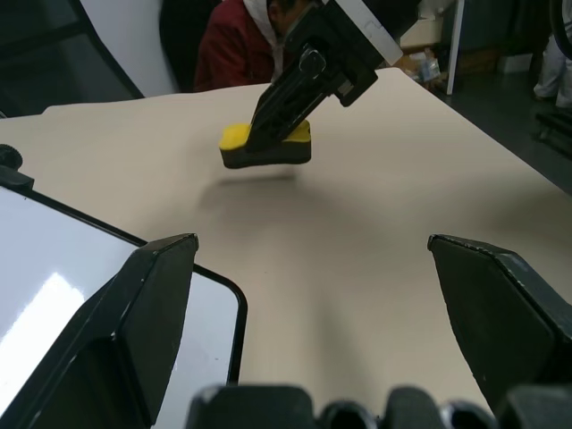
In this image, the depth of the spot at pixel (x=53, y=42) is roughly 78.4 centimetres.
The estimated depth of the eraser located at (x=238, y=138) from the camera is 24.8 centimetres.
From the viewpoint of this photo, the spot at pixel (x=147, y=282) is 6.8 centimetres away.
The 3D distance between the spot at pixel (x=53, y=42) and the eraser located at (x=238, y=138) comes to 80.2 centimetres.
